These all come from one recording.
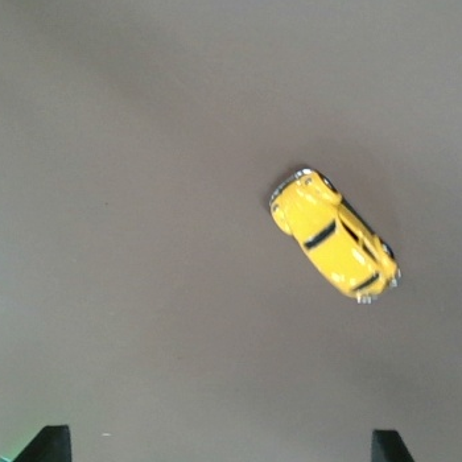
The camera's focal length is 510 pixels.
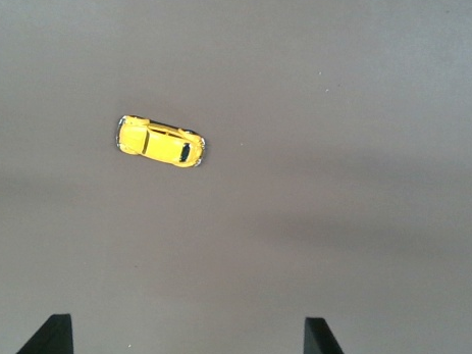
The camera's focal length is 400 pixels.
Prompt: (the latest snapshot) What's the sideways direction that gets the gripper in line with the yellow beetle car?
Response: Left

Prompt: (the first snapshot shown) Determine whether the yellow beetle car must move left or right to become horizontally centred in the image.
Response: Left

